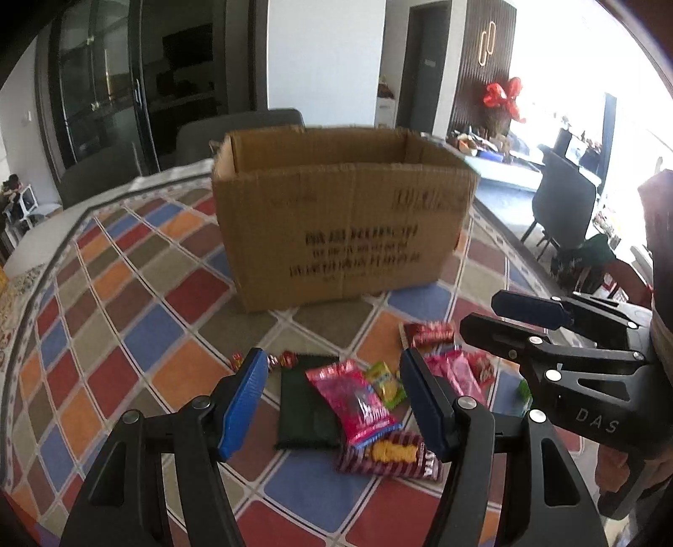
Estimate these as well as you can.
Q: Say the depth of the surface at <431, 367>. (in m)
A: 0.214 m
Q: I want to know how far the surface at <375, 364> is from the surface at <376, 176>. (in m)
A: 0.162 m
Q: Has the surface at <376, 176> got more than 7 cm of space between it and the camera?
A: Yes
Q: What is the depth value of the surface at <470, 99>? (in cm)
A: 176.1 cm
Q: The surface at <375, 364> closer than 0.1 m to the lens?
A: No
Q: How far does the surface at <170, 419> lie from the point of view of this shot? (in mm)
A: 66 mm
